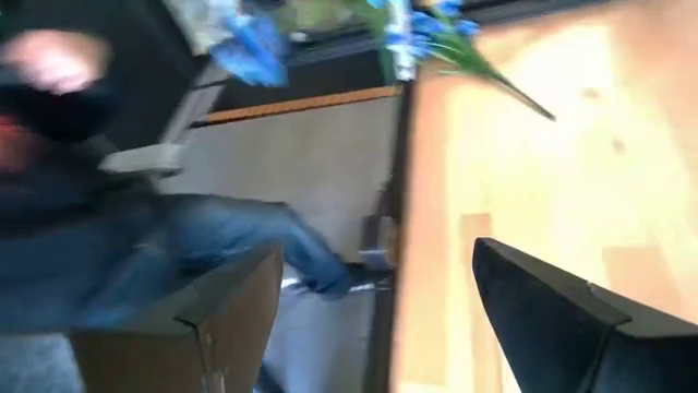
Q1. how far away is the spot at pixel (416,32) from the spot at pixel (578,260)
a: 75.6 centimeters b: 41.8 centimeters
A1. b: 41.8 centimeters

Q2. Depth of the spot at pixel (567,75) from the viewer?
a: 12.1 centimeters b: 47.6 centimeters c: 24.0 centimeters
A2. b: 47.6 centimeters

Q3. Checking: how far is the spot at pixel (578,260) from my camera right now?
a: 33.8 centimeters b: 69.0 centimeters
A3. a: 33.8 centimeters

Q4. need distance the spot at pixel (543,356) to the spot at pixel (441,277)
a: 30.5 centimeters b: 48.3 centimeters
A4. a: 30.5 centimeters

Q5. Estimate how far from the lens the spot at pixel (649,76) is.
a: 19.9 centimeters b: 42.8 centimeters
A5. b: 42.8 centimeters

